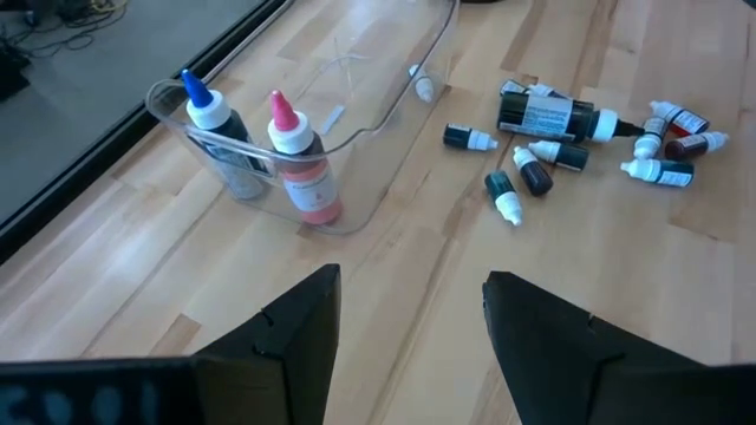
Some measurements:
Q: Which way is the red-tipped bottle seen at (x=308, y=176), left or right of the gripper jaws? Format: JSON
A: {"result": "left"}
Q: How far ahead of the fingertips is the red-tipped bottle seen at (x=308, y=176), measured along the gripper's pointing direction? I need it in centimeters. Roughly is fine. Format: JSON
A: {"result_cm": 17}
